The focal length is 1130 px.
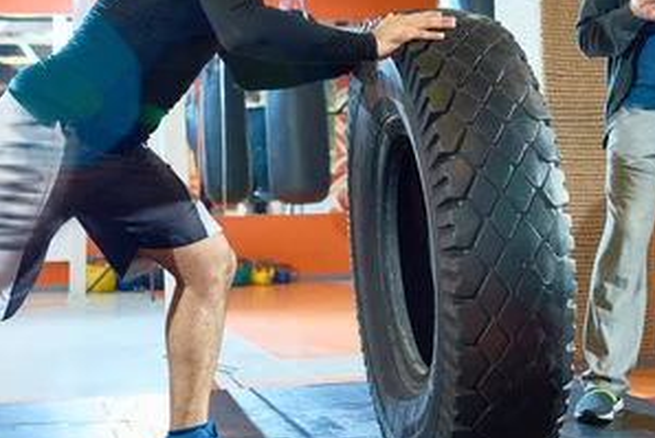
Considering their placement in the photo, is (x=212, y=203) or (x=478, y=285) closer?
(x=478, y=285)

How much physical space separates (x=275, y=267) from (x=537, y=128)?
7.84 metres

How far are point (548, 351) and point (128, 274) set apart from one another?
1.04 metres

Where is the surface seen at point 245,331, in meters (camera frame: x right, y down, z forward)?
(-0.45, 0.61, 6.26)

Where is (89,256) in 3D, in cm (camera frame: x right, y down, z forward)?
(-205, 32, 980)

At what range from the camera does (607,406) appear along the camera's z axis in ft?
9.53

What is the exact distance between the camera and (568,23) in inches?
156

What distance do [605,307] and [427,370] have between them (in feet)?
2.92

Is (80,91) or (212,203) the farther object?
(212,203)

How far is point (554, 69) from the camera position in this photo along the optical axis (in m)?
3.96

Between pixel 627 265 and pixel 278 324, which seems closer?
pixel 627 265

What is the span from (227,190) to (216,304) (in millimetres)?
5237

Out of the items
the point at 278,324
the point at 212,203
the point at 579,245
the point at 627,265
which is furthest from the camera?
the point at 212,203

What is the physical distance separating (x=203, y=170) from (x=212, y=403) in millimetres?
4532

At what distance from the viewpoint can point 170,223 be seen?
7.91ft

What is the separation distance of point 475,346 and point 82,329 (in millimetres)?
4913

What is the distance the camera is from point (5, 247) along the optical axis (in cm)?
221

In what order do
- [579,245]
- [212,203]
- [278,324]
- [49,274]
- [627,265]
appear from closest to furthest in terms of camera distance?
[627,265]
[579,245]
[278,324]
[212,203]
[49,274]

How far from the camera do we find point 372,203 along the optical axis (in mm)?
2571

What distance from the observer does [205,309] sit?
8.16ft

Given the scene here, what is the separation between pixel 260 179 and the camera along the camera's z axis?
29.1 feet

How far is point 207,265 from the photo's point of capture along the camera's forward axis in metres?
2.48

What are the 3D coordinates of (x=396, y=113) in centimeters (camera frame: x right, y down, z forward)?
(14, -21, 223)
